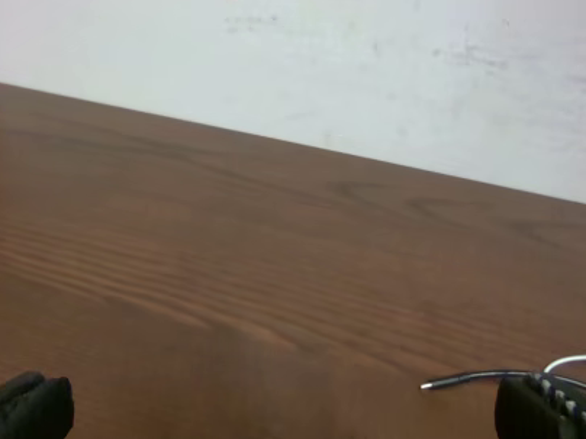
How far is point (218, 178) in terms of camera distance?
0.508 meters

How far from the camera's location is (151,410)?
26.3cm

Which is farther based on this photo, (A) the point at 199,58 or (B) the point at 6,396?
(A) the point at 199,58

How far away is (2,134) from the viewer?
0.523m

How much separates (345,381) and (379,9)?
411mm

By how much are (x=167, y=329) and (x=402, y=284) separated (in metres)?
0.196

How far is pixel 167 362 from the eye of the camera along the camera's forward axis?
0.959 feet

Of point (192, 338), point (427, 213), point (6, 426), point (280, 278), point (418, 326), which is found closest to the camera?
point (6, 426)

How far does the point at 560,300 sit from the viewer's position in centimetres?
41.1

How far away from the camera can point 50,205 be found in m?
0.421

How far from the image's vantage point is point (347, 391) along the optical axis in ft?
0.965

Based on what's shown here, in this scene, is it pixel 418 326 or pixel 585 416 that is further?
pixel 418 326

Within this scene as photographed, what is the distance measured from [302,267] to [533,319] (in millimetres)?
193

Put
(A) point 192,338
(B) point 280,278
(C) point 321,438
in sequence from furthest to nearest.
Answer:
1. (B) point 280,278
2. (A) point 192,338
3. (C) point 321,438

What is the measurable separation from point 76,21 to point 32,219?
0.322 m

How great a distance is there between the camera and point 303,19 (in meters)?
0.548

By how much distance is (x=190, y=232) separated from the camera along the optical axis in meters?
0.416

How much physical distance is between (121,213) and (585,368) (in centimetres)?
39.6

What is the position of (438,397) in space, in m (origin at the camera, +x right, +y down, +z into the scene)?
(0.094, 0.115, 0.301)

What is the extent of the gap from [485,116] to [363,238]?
0.797 feet

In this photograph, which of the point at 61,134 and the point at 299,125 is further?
the point at 299,125

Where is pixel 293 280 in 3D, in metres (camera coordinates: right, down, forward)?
(0.001, 0.049, 0.381)

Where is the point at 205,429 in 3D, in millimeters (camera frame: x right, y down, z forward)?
(-49, 117, 257)
